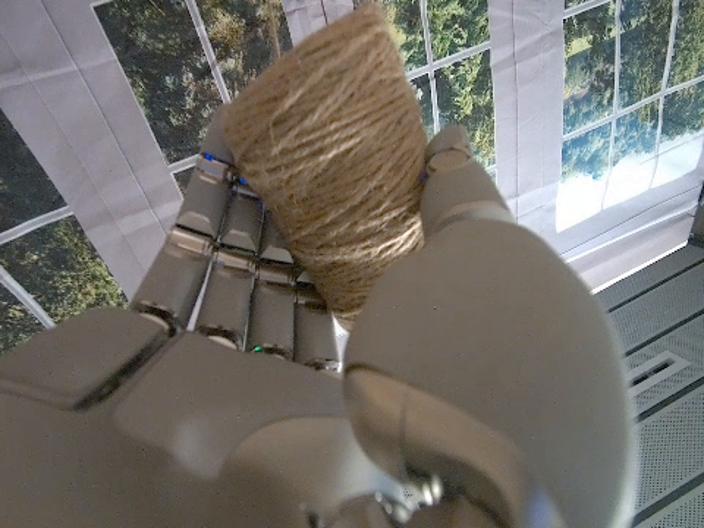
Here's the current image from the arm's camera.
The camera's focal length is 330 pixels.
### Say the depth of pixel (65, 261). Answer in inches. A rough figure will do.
I'd say 18 inches.

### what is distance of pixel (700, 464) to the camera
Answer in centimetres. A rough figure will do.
I'd say 119 centimetres.

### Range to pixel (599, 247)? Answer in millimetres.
Roughly 892 millimetres.

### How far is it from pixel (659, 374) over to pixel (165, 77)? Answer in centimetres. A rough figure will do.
Best guess: 187 centimetres.

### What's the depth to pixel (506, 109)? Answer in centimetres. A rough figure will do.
Around 66 centimetres.

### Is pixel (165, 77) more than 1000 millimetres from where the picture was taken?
no

